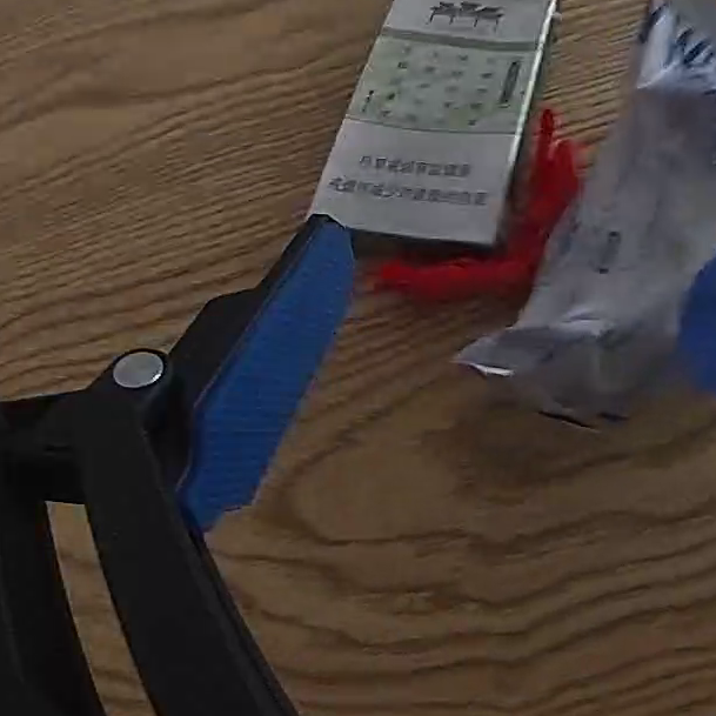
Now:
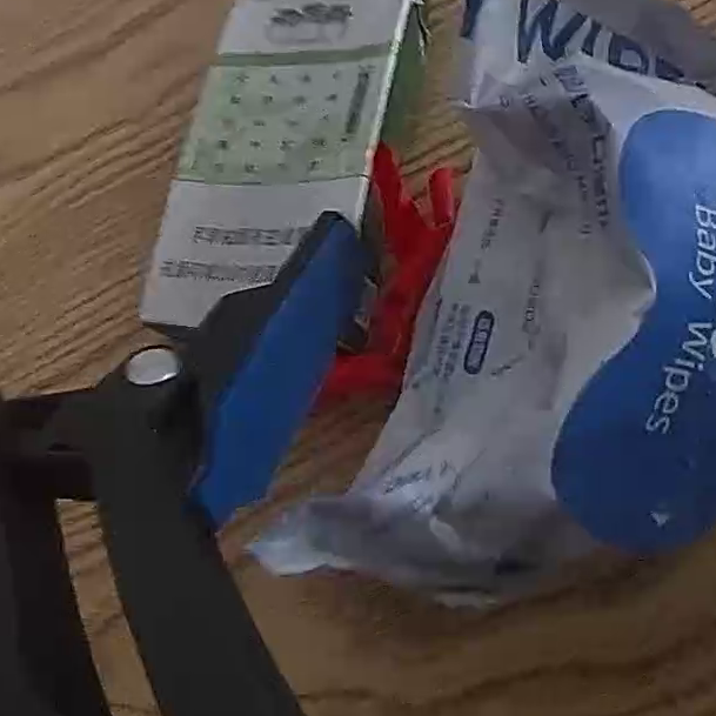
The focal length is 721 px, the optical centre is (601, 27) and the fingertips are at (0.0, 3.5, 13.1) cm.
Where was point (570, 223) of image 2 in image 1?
[689, 174]
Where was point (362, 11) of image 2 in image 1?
[512, 14]
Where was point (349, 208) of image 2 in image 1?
[502, 159]
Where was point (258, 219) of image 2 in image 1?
[421, 155]
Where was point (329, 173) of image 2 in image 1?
[486, 129]
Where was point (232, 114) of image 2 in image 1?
[398, 75]
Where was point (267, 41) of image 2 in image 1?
[429, 24]
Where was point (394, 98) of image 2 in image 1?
[539, 83]
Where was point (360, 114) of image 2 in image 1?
[512, 91]
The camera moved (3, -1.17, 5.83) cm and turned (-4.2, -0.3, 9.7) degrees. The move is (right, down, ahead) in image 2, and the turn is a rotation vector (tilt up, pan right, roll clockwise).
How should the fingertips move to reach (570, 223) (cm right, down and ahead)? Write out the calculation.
Same point in image 1: (689, 174)
Lens distortion: small
Corrected for the turn = (689, 174) rotated by (4.2, 0.3, -9.7) degrees = (711, 103)
Shift in x = 711 - 570 = 141 px
Pixels from centre = 711 - 601 = 110 px
Depth = (focal length * move right - pixels from centre * move ahead) / shift = (721 * 3 - 110 * 5.83) / 141 = (2163 - 641.3) / 141 = 1521.7 / 141 = 10.8 cm
Right of the camera = (x - centre x) * depth / focal length = (570 - 601) * 10.8 / 721 = -0.5 cm
Down from the camera = (y - centre y) * depth / focal length = (223 - 27) * 10.8 / 721 = 2.9 cm
From the fingertips = (right, down, depth) - fingertips = (-0.5, 2.9, 10.8) - (0.0, 3.5, 13.1) = (-0.5, -0.6, -2.3) cm
Would the fingertips close on that exact spot? maybe
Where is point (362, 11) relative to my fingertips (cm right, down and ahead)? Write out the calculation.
Same point in image 1: (512, 14)
Lens distortion: small
Corrected for the turn = (512, 14) rotated by (4.2, 0.3, -9.7) degrees = (510, -24)
Shift in x = 510 - 362 = 148 px
Pixels from centre = 510 - 601 = -91 px
Depth = (focal length * move right - pixels from centre * move ahead) / shift = (721 * 3 - (-91) * 5.83) / 148 = (2163 - (-530.53)) / 148 = 2693.53 / 148 = 18.2 cm
Right of the camera ~ -6.3 cm
Down from the camera ~ -0.4 cm
From the fingertips = (right, down, depth) - fingertips = (-6.3, -0.4, 18.2) - (0.0, 3.5, 13.1) = (-6.3, -3.9, 5.1) cm
Would the fingertips close on that exact spot? no
